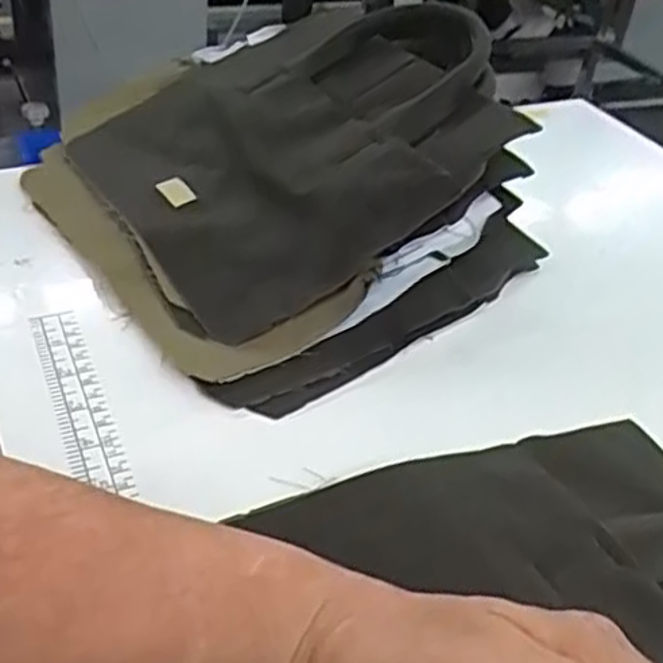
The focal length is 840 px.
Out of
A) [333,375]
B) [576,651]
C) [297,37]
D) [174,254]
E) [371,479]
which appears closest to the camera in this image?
[576,651]

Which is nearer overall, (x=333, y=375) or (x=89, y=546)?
(x=89, y=546)

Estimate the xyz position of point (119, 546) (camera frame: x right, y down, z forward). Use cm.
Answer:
(-6.3, 6.3, 24.8)

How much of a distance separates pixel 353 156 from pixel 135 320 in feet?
0.518

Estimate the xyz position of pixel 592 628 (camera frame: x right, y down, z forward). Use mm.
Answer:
(73, 83, 238)

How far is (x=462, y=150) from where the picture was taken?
477mm

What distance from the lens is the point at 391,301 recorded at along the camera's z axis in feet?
1.467

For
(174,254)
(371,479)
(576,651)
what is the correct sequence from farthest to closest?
(174,254), (371,479), (576,651)

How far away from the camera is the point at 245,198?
49.5 centimetres

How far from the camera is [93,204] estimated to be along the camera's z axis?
50.1 cm

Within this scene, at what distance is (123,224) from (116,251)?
0.021 meters

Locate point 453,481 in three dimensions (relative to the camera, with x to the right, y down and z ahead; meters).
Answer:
(0.052, 0.064, 0.362)

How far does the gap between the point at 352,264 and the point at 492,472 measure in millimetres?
134

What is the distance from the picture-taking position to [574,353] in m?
0.485

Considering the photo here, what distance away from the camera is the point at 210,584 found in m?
0.246

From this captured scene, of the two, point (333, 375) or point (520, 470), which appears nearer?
point (520, 470)

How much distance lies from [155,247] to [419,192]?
0.489ft

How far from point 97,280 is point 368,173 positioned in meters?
0.163

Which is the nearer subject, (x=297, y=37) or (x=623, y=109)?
(x=297, y=37)

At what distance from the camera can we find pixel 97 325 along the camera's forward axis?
437 millimetres

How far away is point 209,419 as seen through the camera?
391 millimetres

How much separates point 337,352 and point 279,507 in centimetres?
10.3

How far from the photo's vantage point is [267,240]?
46.7 cm
